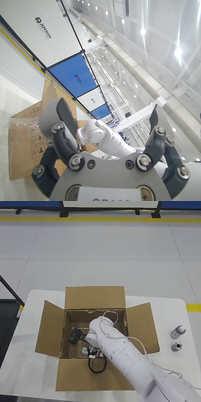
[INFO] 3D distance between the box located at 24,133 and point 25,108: 232 mm
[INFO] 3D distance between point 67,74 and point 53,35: 1039 mm
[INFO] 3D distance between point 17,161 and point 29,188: 122 mm
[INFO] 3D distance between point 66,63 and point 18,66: 1144 mm
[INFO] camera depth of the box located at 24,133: 325 mm
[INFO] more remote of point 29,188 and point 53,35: Point 53,35
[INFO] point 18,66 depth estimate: 1606 mm
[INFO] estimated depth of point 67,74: 2825 mm
